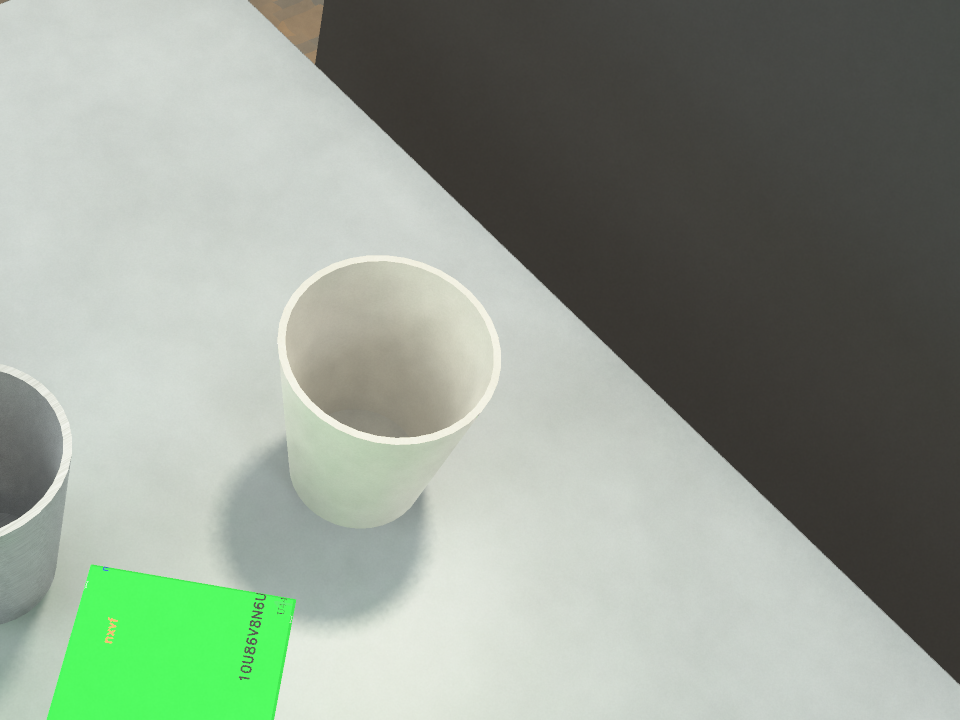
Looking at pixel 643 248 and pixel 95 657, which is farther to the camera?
pixel 643 248

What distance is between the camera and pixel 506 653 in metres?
0.558

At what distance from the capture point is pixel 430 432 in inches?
22.91

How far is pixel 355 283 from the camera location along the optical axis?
53.6cm

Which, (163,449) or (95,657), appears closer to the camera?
(95,657)

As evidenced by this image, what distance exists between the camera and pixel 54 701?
0.344 m

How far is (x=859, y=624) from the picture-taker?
60.2cm

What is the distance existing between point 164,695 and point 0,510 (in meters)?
0.222

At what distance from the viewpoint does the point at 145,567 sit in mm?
545

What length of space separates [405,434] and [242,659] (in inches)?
9.76

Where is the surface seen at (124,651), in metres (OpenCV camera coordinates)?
(-0.098, 0.080, 0.355)

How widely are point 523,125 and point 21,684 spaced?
0.485m

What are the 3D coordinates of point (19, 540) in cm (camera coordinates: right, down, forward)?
(-16.0, 6.3, 44.8)

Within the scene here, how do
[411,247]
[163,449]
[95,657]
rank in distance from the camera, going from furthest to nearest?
[411,247] → [163,449] → [95,657]

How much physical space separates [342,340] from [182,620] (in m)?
0.216

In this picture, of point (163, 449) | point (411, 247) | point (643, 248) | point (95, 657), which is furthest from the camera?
point (643, 248)

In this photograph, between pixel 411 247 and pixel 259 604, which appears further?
pixel 411 247

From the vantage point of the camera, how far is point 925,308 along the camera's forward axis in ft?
2.234

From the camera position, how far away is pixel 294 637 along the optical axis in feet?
1.778

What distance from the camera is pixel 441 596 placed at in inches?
22.28

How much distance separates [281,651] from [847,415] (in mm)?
487

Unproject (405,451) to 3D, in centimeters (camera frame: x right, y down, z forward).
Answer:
(-2.8, 3.5, 49.3)

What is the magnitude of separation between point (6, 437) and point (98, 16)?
0.995 ft
